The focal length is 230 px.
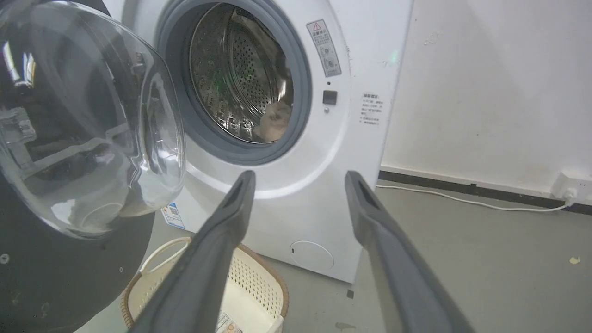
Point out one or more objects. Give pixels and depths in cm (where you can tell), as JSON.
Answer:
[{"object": "machine", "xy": [300, 208], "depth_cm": 49.1}, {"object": "door", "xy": [93, 129]}]

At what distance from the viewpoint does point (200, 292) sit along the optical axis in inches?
2.28

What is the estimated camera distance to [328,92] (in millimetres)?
364

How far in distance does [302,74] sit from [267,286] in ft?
1.443

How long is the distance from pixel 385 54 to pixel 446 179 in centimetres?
77.1

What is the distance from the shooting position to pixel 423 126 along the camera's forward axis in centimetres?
81.3

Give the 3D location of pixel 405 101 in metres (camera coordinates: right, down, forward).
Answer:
(0.392, -0.227, 0.794)

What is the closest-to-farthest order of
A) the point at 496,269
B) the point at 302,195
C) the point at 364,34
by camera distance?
the point at 364,34, the point at 302,195, the point at 496,269

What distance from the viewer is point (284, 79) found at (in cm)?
75.0

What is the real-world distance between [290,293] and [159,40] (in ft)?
2.102

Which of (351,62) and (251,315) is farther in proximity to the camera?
(251,315)

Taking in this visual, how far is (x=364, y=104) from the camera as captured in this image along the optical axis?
13.23 inches

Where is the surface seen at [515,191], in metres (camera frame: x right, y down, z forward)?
(0.815, 0.096, 0.798)

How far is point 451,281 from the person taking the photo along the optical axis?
23.06 inches

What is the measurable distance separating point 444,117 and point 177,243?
2.975ft

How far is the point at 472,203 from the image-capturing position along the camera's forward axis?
0.833 m

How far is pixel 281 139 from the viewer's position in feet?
1.445

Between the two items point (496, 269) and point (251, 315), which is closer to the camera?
point (251, 315)
